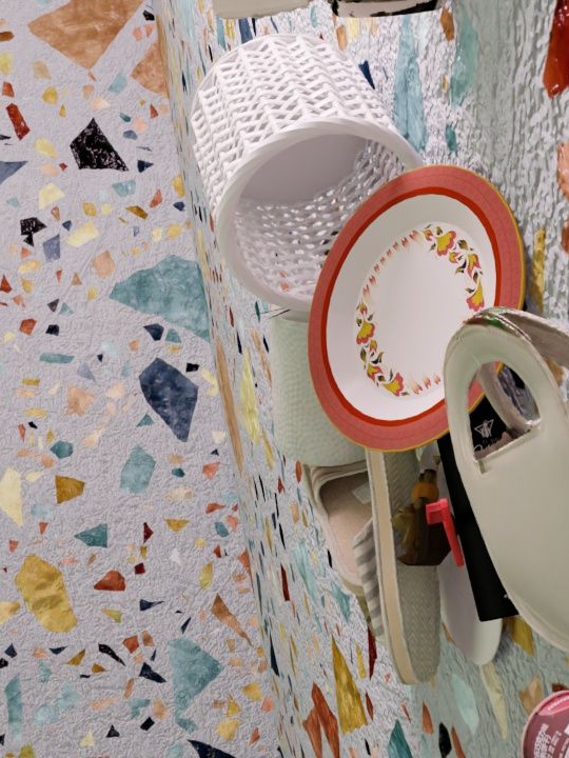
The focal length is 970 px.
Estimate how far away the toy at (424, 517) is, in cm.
86.1
